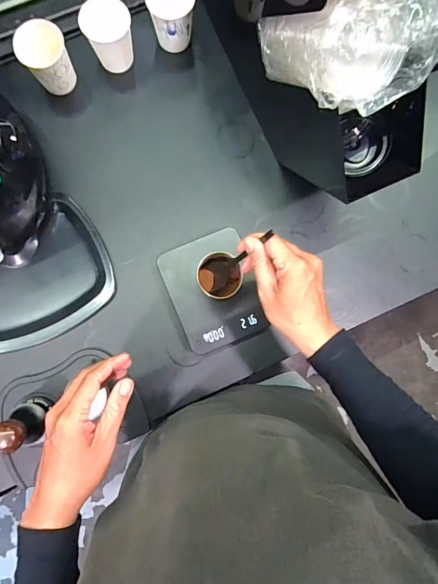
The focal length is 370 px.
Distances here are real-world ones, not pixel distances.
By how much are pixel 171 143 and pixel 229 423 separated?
42.8 cm

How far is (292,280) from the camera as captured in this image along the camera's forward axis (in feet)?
1.248

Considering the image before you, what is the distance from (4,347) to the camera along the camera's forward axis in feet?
1.794

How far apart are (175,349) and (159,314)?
0.058 metres

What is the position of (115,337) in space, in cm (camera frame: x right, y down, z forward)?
(-15.6, 6.9, 55.8)

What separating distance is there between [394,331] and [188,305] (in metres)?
1.246

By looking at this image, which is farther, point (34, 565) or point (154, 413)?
point (154, 413)

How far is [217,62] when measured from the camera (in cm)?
58.6

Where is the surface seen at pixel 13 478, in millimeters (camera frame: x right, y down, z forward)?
(-298, 269, 535)

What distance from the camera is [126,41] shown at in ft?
1.760

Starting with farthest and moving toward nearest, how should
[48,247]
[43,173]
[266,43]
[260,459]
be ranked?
[48,247], [43,173], [266,43], [260,459]

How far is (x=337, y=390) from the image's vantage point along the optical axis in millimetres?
395

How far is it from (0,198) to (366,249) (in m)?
0.532

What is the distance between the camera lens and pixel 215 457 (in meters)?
0.341

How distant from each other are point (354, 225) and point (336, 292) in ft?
0.359

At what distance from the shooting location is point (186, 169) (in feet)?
1.894

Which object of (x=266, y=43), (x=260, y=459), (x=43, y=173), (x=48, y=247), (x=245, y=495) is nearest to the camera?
(x=245, y=495)

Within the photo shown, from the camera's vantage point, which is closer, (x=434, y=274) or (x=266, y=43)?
(x=266, y=43)

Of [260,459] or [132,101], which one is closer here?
[260,459]

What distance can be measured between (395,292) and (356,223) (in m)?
0.123

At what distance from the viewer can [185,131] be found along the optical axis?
586 millimetres

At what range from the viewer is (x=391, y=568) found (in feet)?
0.619

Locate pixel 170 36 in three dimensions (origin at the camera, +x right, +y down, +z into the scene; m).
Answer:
(-0.073, -0.388, 0.555)
